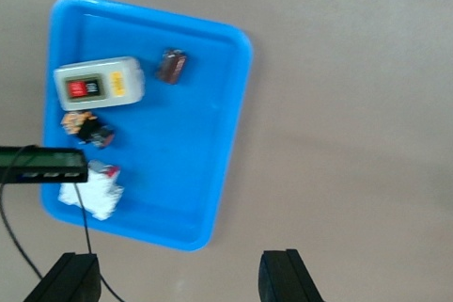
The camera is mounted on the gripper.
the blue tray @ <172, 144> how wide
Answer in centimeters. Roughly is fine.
Best guess: 26 cm.
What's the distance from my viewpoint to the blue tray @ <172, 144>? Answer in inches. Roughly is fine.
21 in.
